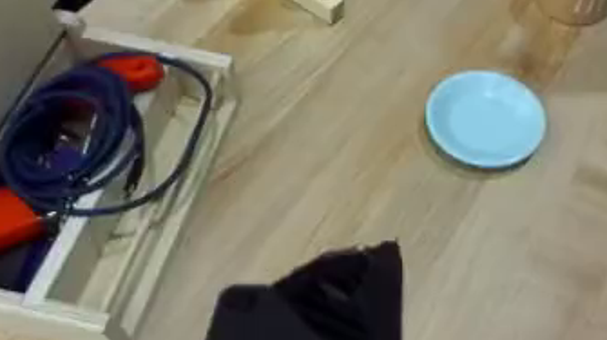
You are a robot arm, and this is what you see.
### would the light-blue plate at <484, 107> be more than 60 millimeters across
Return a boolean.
true

